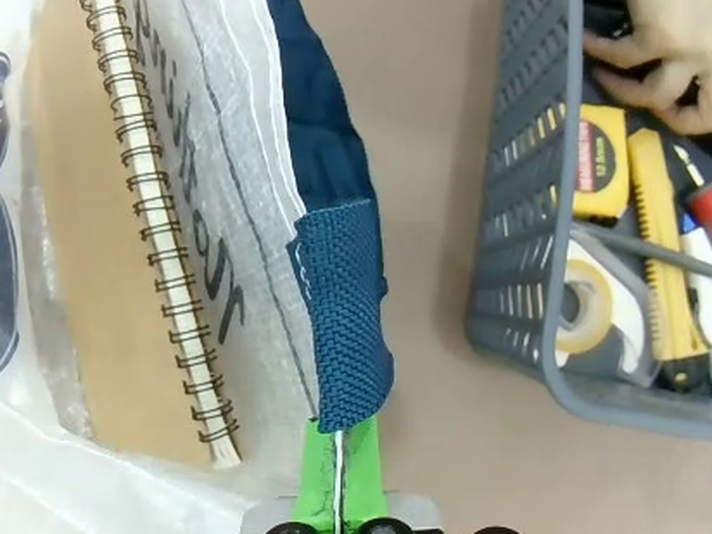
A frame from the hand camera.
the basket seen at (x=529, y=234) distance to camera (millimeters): 243
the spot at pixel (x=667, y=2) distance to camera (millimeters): 263
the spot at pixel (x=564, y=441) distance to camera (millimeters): 335
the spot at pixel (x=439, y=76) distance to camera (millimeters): 340
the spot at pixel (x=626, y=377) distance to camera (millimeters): 335
